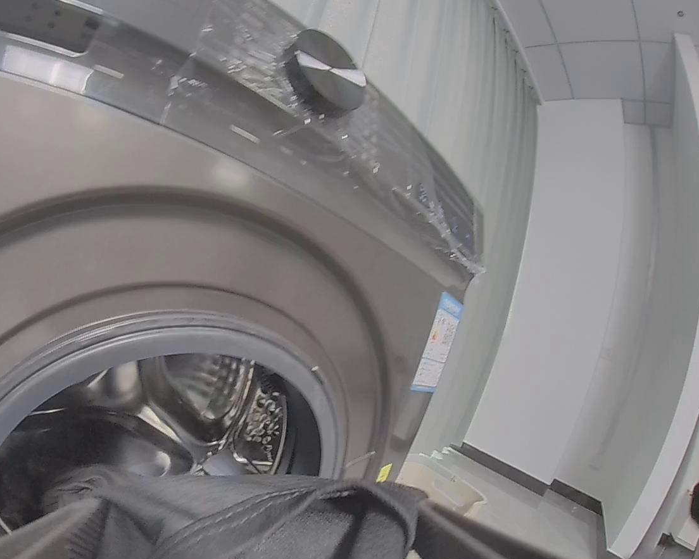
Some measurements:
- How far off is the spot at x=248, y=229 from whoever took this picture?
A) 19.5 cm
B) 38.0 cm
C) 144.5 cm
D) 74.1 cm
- A
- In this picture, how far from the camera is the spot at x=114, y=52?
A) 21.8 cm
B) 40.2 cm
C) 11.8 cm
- C
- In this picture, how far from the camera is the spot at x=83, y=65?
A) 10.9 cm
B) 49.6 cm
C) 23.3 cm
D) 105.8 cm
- A
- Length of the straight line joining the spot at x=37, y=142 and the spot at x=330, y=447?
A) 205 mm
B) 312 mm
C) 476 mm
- B
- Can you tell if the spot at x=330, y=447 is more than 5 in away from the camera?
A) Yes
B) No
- A
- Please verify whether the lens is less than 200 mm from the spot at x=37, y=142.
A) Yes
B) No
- A
